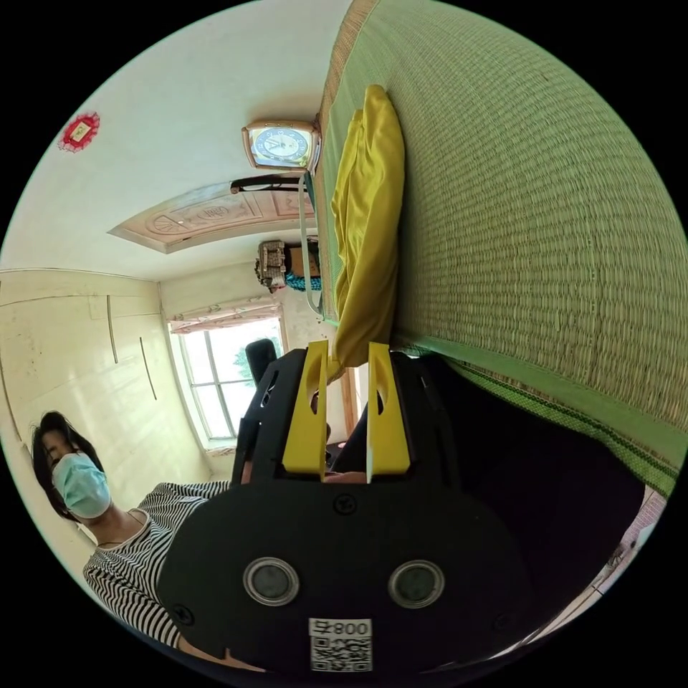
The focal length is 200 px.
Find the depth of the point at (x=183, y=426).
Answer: 9.2 feet
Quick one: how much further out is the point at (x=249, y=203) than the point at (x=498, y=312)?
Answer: 3.8 feet
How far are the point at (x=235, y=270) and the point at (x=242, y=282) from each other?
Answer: 0.7 feet
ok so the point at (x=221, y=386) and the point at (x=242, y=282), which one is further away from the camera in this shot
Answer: the point at (x=221, y=386)
